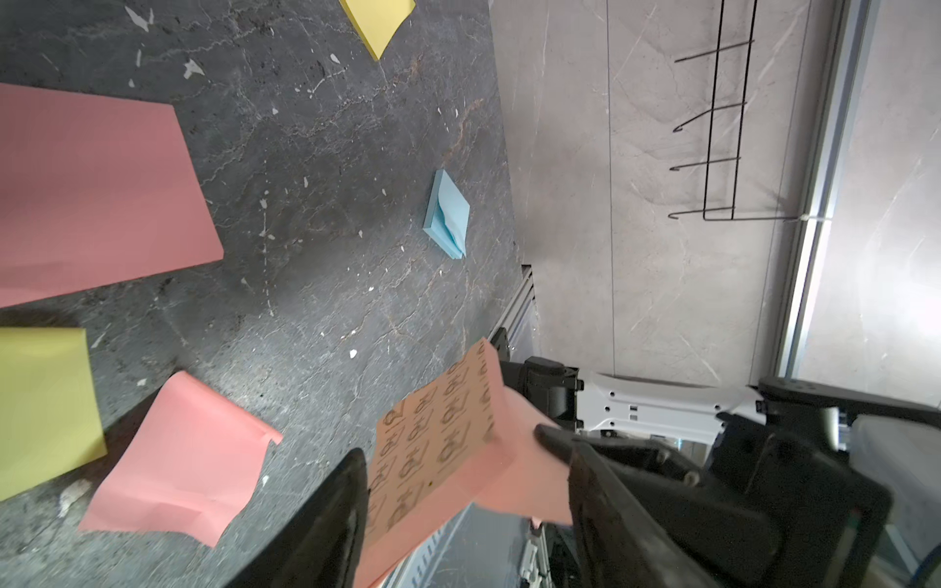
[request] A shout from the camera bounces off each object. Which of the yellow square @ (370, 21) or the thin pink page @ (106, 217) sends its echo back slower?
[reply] the yellow square
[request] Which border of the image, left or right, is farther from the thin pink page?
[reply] right
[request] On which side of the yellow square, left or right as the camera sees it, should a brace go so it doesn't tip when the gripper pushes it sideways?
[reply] left
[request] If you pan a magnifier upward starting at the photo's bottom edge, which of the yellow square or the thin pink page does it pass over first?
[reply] the thin pink page
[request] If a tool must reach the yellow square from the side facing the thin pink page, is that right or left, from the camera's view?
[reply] left
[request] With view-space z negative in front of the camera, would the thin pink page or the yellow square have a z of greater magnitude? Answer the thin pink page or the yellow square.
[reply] the yellow square
